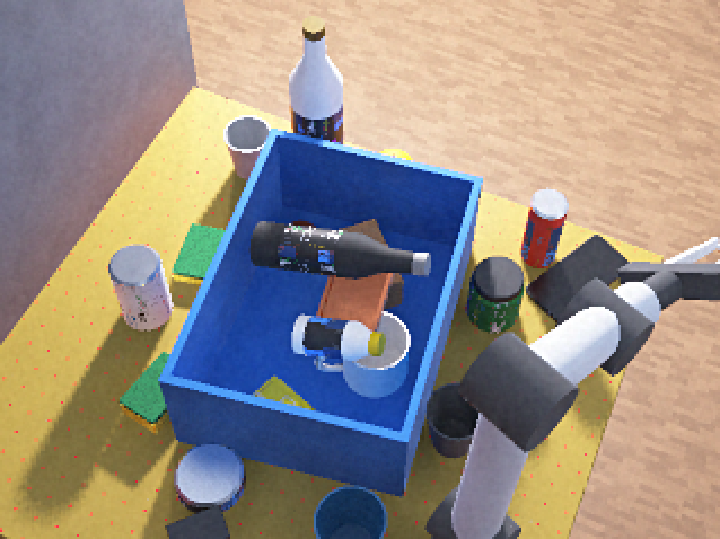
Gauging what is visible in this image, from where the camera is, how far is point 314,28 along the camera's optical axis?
1.475 meters

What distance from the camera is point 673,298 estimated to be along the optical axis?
127.9 cm

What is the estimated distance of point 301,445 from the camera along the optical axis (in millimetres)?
1391

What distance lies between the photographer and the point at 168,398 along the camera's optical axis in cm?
138.0

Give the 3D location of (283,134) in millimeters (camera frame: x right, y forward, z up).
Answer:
(-104, 1546, 187)

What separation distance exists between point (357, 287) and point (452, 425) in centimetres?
22.3

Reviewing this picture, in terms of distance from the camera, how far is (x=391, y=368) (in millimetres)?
1456

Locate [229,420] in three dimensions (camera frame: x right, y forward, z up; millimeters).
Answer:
(-155, 1387, -181)

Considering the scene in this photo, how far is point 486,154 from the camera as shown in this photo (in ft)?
8.981

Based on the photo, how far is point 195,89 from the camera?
1812 millimetres

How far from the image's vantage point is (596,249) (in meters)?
1.639

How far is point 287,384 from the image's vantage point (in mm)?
1528

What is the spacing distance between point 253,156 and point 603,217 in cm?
122.9

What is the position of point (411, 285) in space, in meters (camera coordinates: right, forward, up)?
(0.076, 1.611, -0.023)
